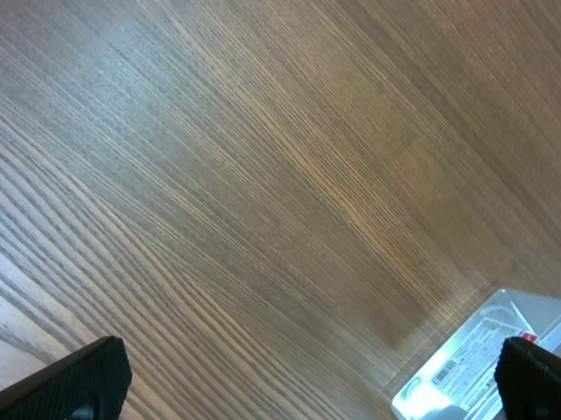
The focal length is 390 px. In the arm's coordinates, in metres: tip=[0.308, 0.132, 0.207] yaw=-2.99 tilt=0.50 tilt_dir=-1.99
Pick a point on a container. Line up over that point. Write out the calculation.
Container: pixel (448, 398)
Going straight down, the gripper lands at: (235, 249)
Error right in the picture ≈ 0.157 m
Error up in the picture ≈ -0.114 m
Picture right, in the arm's axes = (cos(yaw), sin(yaw)) = (cos(-2.99), sin(-2.99)) = (-0.989, -0.151)
Picture up, in the arm's axes = (-sin(yaw), cos(yaw)) = (0.151, -0.989)
Move = error right * picture right + error up * picture up = 0.157 * (-0.989, -0.151) + (-0.114) * (0.151, -0.989) = (-0.172, 0.089) m
Target = tip + move = (0.308, 0.132) + (-0.172, 0.089) = (0.136, 0.221) m
Length of the move = sqrt((-0.172)^2 + 0.089^2) = 0.194 m
Lined up before the move (within 0.02 m)? 0.194 >= 0.02, so no
